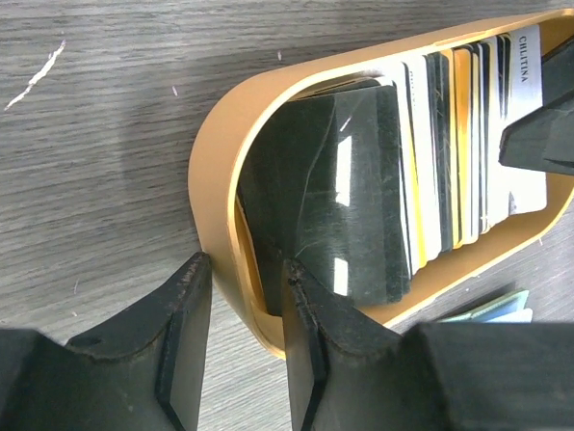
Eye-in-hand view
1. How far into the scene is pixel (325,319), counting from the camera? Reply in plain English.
The camera is separated from pixel (325,319) by 86 millimetres.
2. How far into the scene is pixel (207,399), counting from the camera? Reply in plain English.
Relative to the camera, pixel (207,399) sits at a depth of 186 millimetres.
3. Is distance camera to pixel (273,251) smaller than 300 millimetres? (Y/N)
Y
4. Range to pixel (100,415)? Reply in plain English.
Pixel (100,415) lies at roughly 48 millimetres from the camera.
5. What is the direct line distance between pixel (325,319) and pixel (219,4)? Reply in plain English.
Going straight from pixel (325,319) to pixel (219,4) covers 110 millimetres.
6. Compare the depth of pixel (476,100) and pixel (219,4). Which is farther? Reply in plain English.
From the camera's viewpoint, the farther of pixel (476,100) and pixel (219,4) is pixel (476,100).
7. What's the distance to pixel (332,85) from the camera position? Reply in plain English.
The depth of pixel (332,85) is 136 millimetres.
